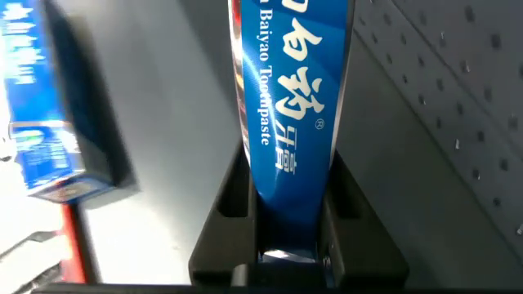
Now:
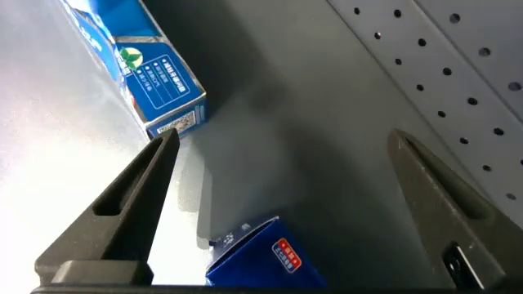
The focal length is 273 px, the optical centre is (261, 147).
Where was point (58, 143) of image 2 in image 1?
[190, 225]
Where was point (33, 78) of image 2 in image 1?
[180, 165]
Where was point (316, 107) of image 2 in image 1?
[415, 229]
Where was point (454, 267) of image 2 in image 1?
on the gripper
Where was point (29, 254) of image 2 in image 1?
out of view
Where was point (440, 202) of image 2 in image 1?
on the gripper
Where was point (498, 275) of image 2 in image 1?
on the gripper
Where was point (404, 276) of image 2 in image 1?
out of view
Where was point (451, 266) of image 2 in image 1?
on the gripper
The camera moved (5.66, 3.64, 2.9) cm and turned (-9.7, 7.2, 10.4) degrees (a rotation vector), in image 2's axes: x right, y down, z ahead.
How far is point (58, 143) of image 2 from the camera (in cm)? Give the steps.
In image 1: (190, 225)
Lens distortion: small
Corrected for the turn = (190, 225) rotated by (9.7, -7.2, -10.4) degrees = (167, 194)
Shift in x = 167 − 58 = 109 px
Pixels from centre = 167 − 261 = -94 px
Depth = (focal length × move right − pixels from centre × move ahead) / shift = (273 × 5.66 − (-94) × 2.9) / 109 = (1545.18 − (-272.6)) / 109 = 1817.78 / 109 = 16.7 cm
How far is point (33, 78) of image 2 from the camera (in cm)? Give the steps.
In image 1: (180, 165)
Lens distortion: small
Corrected for the turn = (180, 165) rotated by (9.7, -7.2, -10.4) degrees = (142, 137)
Shift in x = 142 − 33 = 109 px
Pixels from centre = 142 − 261 = -119 px
Depth = (focal length × move right − pixels from centre × move ahead) / shift = (273 × 5.66 − (-119) × 2.9) / 109 = (1545.18 − (-345.1)) / 109 = 1890.28 / 109 = 17.3 cm
